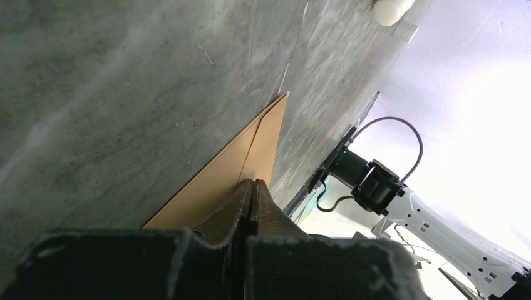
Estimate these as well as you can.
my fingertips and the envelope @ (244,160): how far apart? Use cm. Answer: 2.5
